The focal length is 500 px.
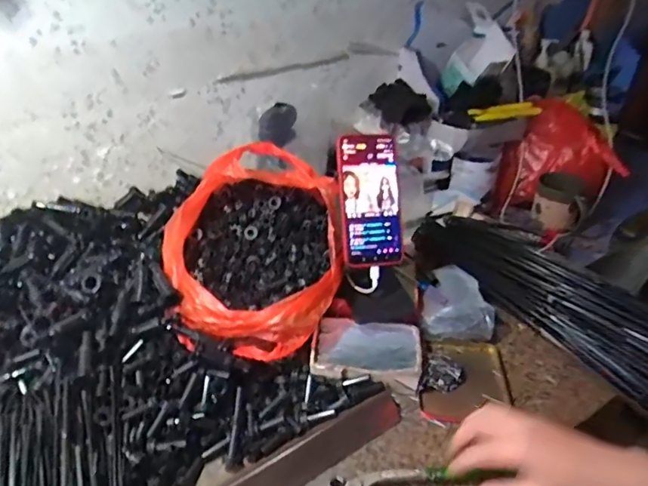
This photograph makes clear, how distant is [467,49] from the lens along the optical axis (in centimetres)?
100.5

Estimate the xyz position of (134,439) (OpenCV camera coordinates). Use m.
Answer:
(-0.192, 0.200, 0.510)

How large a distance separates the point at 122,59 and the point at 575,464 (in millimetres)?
747

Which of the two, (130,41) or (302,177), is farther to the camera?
(130,41)

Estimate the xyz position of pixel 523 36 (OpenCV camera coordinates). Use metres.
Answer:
(0.442, -0.457, 1.110)

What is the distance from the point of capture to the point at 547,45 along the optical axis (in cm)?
114.1

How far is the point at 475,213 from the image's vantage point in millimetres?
931

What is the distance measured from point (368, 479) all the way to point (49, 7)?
700 mm

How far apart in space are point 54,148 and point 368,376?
1.884ft

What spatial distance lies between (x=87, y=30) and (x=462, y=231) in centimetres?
63.1

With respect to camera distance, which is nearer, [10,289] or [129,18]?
[10,289]

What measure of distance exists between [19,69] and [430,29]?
0.75 m

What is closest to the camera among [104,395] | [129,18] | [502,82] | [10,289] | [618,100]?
[104,395]

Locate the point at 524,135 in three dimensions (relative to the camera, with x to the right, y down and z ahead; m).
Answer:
(0.396, -0.212, 0.990)

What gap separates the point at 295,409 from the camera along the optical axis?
552 millimetres

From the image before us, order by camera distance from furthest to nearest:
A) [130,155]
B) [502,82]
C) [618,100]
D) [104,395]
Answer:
[618,100], [502,82], [130,155], [104,395]

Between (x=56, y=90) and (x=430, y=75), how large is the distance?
706 mm

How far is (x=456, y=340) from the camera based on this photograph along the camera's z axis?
0.64 meters

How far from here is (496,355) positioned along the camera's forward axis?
631 millimetres

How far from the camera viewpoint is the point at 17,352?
0.57 metres

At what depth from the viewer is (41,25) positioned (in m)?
0.67

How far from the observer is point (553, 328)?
637mm

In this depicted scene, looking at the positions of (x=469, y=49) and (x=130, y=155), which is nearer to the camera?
(x=130, y=155)
